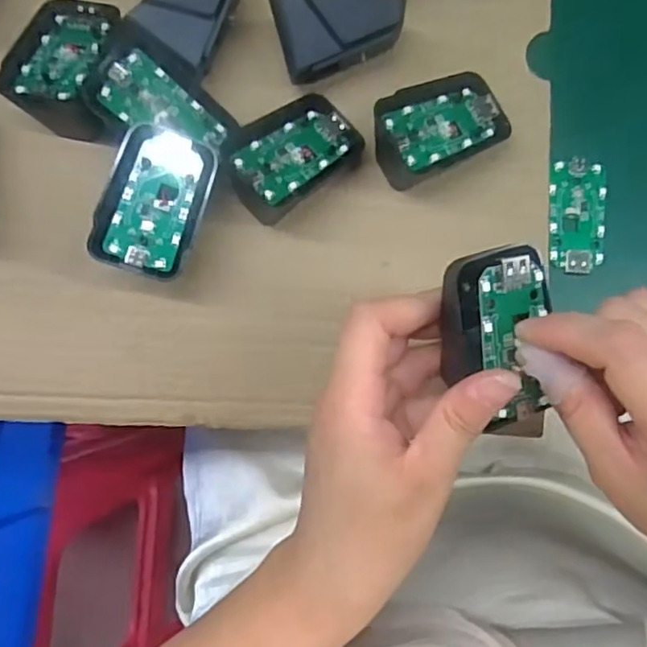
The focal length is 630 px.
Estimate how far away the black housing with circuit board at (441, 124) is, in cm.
33.0
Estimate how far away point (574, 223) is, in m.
0.342
